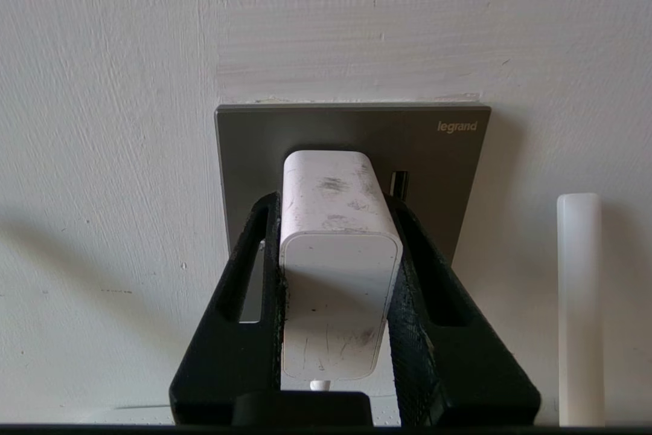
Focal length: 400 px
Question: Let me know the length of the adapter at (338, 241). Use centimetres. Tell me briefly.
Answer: Measured along its longest side, the adapter at (338, 241) is about 7.2 cm.

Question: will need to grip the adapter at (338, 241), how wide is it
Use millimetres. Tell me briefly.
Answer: The real-world width of the adapter at (338, 241) is close to 30 mm.

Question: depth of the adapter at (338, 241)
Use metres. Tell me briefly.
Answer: Relative to the camera, the adapter at (338, 241) sits at a depth of 0.094 m.

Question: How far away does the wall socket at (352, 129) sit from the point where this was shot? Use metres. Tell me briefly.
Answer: The wall socket at (352, 129) lies at roughly 0.129 m from the camera.

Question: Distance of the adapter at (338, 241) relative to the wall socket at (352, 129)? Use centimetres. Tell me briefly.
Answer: The distance from the wall socket at (352, 129) to the adapter at (338, 241) is 5.0 cm.

